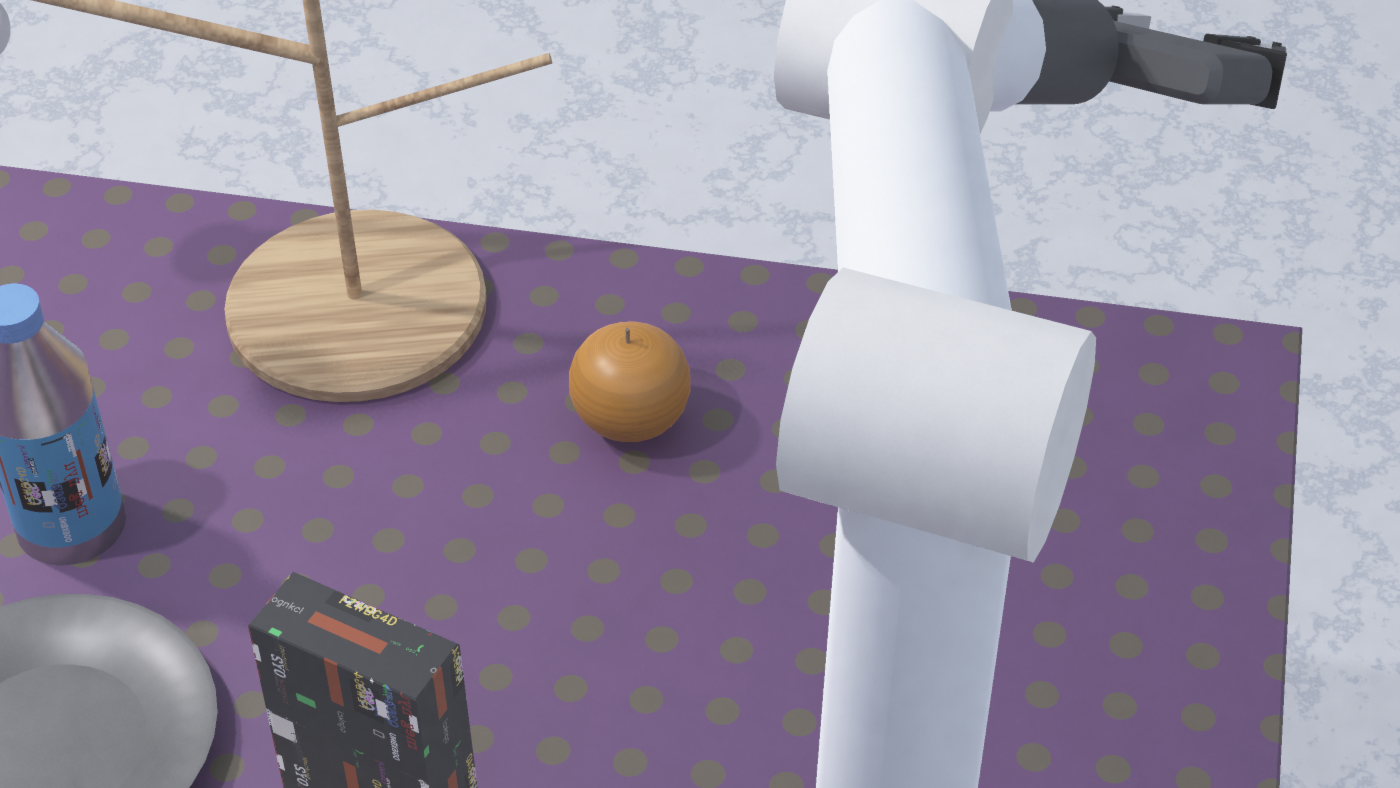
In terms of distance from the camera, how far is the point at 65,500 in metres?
1.390

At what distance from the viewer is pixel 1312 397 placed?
2.373m

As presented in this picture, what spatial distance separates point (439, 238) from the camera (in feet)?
5.183

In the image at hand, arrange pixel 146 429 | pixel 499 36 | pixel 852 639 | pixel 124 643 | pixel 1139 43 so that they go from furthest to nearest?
1. pixel 499 36
2. pixel 146 429
3. pixel 124 643
4. pixel 1139 43
5. pixel 852 639

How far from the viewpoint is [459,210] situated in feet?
8.391

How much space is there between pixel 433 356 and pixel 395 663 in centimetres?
38.6

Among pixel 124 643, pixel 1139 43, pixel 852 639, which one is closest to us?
pixel 852 639

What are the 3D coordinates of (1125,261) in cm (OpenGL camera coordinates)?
(40.4, 12.6, -249.8)

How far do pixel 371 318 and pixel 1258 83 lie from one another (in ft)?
1.822

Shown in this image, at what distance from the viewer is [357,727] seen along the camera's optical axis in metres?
1.182

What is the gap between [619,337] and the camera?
57.17 inches

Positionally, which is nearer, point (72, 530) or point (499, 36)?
point (72, 530)

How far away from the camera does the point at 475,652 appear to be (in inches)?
54.41

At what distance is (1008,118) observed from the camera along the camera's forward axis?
8.667 feet

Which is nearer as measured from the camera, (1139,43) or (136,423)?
(1139,43)

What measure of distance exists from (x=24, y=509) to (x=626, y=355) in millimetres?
332

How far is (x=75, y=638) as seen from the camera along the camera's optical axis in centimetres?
137.8

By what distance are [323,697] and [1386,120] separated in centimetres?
173.6

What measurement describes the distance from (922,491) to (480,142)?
1833mm

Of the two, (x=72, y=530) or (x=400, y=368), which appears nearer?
(x=72, y=530)

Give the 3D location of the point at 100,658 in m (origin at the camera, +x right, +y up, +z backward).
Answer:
(-0.313, -0.138, -1.373)

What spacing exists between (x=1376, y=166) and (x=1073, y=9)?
145.5 centimetres

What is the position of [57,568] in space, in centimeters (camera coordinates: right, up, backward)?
(-34.8, -9.4, -142.5)
